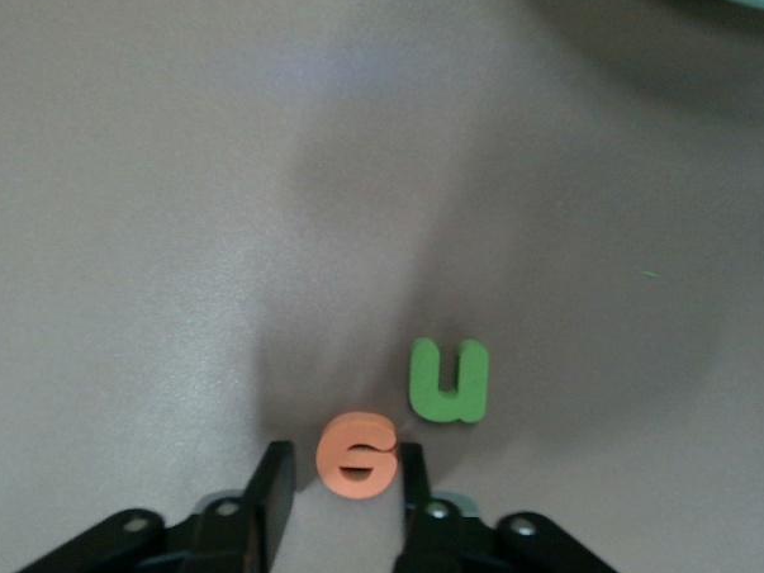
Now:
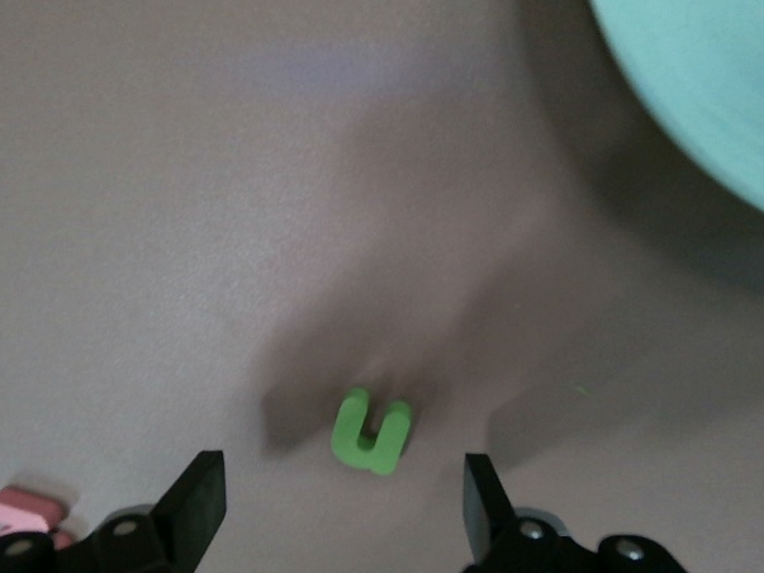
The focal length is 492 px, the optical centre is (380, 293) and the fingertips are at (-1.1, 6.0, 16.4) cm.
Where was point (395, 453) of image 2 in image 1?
[482, 393]
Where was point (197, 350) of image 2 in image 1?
[245, 346]
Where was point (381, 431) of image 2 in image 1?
[460, 375]
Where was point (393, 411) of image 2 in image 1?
[466, 351]
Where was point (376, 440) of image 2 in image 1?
[458, 386]
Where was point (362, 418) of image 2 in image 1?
[437, 369]
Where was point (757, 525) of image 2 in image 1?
out of view
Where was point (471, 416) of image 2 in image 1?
[547, 332]
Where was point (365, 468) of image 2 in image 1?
[454, 419]
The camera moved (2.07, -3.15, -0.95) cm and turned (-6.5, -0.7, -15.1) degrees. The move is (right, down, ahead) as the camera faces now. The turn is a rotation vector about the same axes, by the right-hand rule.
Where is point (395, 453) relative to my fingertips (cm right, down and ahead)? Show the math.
Match in image 1: (482, 393)
Lens distortion: small
Corrected for the turn = (482, 393) rotated by (6.5, 0.7, 15.1) degrees = (464, 360)
Disparity in y = 360 - 453 = -93 px
Pixels from centre = 360 - 293 = 67 px
Depth = (focal length × move down - pixels from centre × move ahead) / disparity = (492 × (-3.15) - 67 × (-0.95)) / (-93) = (-1549.8 - (-63.65)) / (-93) = -1486.15 / (-93) = 16.0 cm
Right of the camera = (x - centre x) × depth / focal length = (395 - 380) × 16.0 / 492 = 0.5 cm
Down from the camera = (y - centre y) × depth / focal length = (453 - 293) × 16.0 / 492 = 5.2 cm
From the fingertips = (right, down, depth) - fingertips = (0.5, 5.2, 16.0) - (-1.1, 6.0, 16.4) = (1.6, -0.8, -0.4) cm
Between the fingers? yes
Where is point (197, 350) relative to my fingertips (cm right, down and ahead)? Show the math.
Match in image 1: (245, 346)
Lens distortion: small
Corrected for the turn = (245, 346) rotated by (6.5, 0.7, 15.1) degrees = (250, 255)
Disparity in y = 255 - 350 = -95 px
Pixels from centre = 255 - 293 = -38 px
Depth = (focal length × move down - pixels from centre × move ahead) / disparity = (492 × (-3.15) - (-38) × (-0.95)) / (-95) = (-1549.8 - 36.1) / (-95) = -1585.9 / (-95) = 16.7 cm
Right of the camera = (x - centre x) × depth / focal length = (197 - 380) × 16.7 / 492 = -6.2 cm
Down from the camera = (y - centre y) × depth / focal length = (350 - 293) × 16.7 / 492 = 1.9 cm
From the fingertips = (right, down, depth) - fingertips = (-6.2, 1.9, 16.7) - (-1.1, 6.0, 16.4) = (-5.1, -4.1, 0.3) cm
Between the fingers? no
